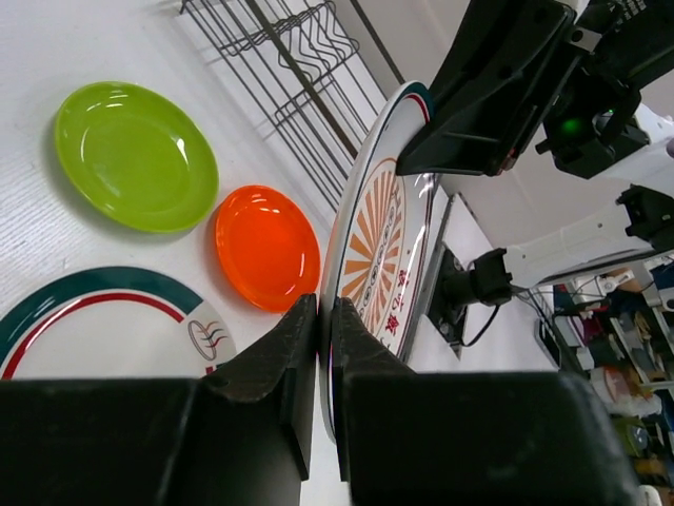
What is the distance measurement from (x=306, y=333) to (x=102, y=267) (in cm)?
28.3

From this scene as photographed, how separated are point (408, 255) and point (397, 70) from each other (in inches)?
28.20

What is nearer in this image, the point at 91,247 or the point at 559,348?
the point at 91,247

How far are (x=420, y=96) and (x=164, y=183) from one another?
289 mm

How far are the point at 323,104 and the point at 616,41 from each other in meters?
0.428

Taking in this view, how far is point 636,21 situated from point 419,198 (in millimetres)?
171

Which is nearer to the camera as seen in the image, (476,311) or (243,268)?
(243,268)

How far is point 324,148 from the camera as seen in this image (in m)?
0.625

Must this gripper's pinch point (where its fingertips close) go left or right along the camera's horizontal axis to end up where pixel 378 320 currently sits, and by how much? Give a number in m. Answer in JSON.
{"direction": "right", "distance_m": 0.027}

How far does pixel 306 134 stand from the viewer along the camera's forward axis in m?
0.602

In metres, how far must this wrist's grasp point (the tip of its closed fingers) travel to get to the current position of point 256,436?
0.095

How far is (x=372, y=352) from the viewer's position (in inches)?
3.55

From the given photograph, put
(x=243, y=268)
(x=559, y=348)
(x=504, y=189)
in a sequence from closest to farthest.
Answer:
(x=243, y=268)
(x=504, y=189)
(x=559, y=348)

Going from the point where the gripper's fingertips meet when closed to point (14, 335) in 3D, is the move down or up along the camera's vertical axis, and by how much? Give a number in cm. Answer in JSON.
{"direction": "down", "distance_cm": 3.6}

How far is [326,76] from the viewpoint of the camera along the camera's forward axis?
69.3 cm

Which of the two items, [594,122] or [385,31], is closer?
[594,122]

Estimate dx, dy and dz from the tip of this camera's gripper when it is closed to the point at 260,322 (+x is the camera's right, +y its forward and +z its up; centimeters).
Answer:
(-8.0, 29.6, -5.2)

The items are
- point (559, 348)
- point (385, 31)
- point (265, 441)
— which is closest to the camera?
point (265, 441)

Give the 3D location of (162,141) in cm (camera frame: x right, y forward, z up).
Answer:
(-17.8, 41.1, 11.8)

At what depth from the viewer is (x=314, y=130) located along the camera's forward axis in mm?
614

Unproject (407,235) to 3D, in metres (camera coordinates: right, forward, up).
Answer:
(0.040, 0.246, 0.014)

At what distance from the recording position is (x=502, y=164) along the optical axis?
26.9cm

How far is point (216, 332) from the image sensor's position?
0.392 metres

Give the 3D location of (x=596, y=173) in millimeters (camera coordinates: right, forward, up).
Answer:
(221, 352, 74)

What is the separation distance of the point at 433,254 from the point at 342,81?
363 millimetres

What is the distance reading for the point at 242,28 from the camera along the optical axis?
0.558m

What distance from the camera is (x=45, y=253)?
31.1 cm
